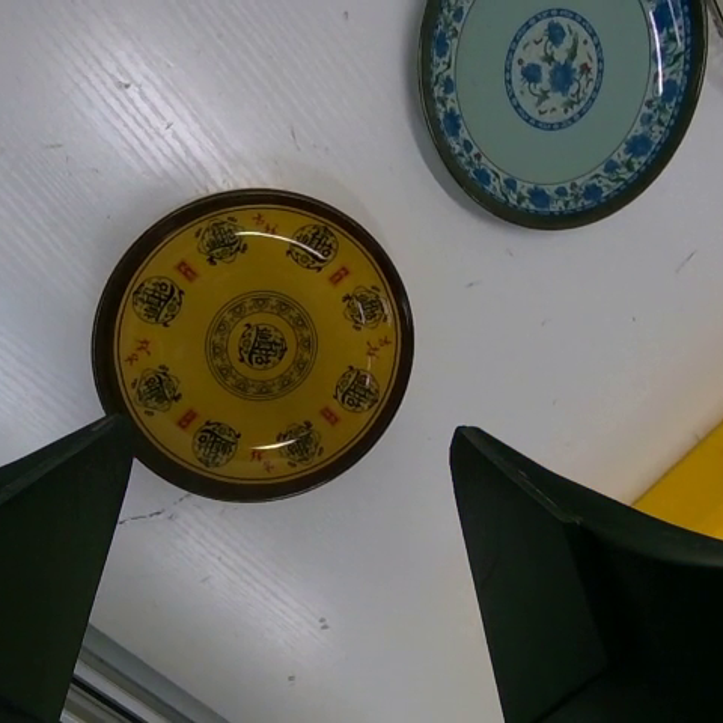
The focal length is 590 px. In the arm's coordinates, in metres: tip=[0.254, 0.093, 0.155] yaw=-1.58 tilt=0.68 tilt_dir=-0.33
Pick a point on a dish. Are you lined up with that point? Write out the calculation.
Dish: pixel (253, 324)
Spot straight below the gripper: (227, 332)
Error right in the picture ≈ 0.012 m
Error up in the picture ≈ 0.003 m
Picture right, in the arm's axes = (cos(yaw), sin(yaw)) = (cos(-1.58), sin(-1.58)) = (-0.009, -1.000)
Picture up, in the arm's axes = (-sin(yaw), cos(yaw)) = (1.000, -0.009)
Move = error right × picture right + error up × picture up = 0.012 × (-0.009, -1.000) + 0.003 × (1.000, -0.009) = (0.003, -0.012) m
Goal = tip + move = (0.254, 0.093) + (0.003, -0.012) = (0.257, 0.081) m
Distance to move = √(0.003² + (-0.012)²) = 0.012 m
Lined up (within 0.02 m)? 0.012 < 0.02, so yes
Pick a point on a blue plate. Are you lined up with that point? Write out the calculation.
Blue plate: pixel (561, 106)
Spot straight below the gripper: (227, 332)
Error right in the picture ≈ 0.166 m
Error up in the picture ≈ 0.108 m
Picture right, in the arm's axes = (cos(yaw), sin(yaw)) = (cos(-1.58), sin(-1.58)) = (-0.009, -1.000)
Picture up, in the arm's axes = (-sin(yaw), cos(yaw)) = (1.000, -0.009)
Move = error right × picture right + error up × picture up = 0.166 × (-0.009, -1.000) + 0.108 × (1.000, -0.009) = (0.107, -0.167) m
Goal = tip + move = (0.254, 0.093) + (0.107, -0.167) = (0.361, -0.074) m
Distance to move = √(0.107² + (-0.167)²) = 0.198 m
Lined up (within 0.02 m)? 0.198 ≥ 0.02, so no
